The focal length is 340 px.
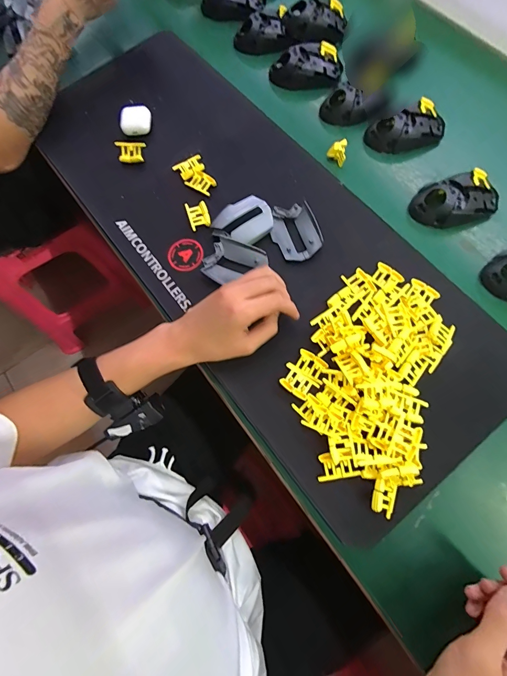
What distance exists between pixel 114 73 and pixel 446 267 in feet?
2.093

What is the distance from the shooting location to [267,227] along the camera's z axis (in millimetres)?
448

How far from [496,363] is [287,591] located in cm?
41.5

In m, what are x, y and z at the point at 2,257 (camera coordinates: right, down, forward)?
(-0.585, -0.191, 0.807)

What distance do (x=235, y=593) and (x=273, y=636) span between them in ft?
0.318

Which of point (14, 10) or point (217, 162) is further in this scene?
point (14, 10)

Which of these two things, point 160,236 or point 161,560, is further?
point 160,236

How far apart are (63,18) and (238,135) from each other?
0.987 feet

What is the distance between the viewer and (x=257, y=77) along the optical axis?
1.895 feet

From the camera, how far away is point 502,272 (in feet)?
1.322

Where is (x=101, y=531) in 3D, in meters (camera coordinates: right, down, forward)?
(-0.110, 0.141, 0.257)

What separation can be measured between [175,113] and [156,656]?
2.136 feet

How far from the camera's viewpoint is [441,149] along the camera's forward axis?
63.7 centimetres

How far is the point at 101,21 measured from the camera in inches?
27.89

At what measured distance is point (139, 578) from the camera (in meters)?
0.245

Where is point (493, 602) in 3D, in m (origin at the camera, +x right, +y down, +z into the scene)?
(0.200, 0.219, 0.282)

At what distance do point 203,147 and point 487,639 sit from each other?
656mm

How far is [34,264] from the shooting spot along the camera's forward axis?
0.864 metres

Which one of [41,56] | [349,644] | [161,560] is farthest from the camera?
[41,56]

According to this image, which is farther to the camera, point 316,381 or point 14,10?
point 14,10

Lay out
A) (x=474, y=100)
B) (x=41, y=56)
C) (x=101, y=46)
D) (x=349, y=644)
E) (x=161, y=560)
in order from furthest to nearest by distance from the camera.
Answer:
(x=101, y=46) > (x=474, y=100) > (x=41, y=56) > (x=349, y=644) > (x=161, y=560)

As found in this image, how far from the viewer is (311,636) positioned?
17.61 inches

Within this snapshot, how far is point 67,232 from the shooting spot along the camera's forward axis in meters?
0.816
